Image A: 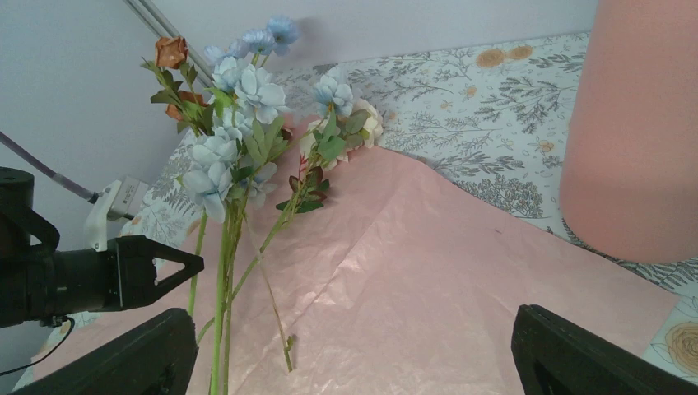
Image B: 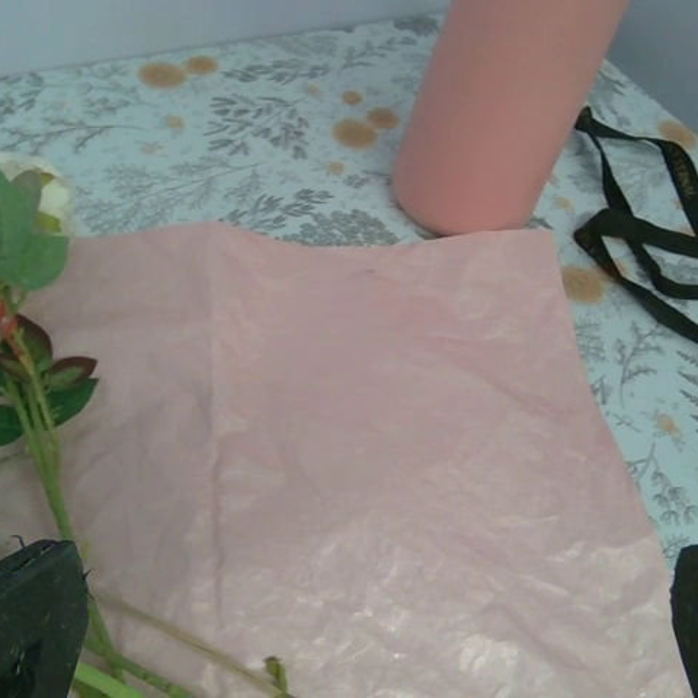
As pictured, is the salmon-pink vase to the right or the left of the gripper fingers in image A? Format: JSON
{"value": "right"}

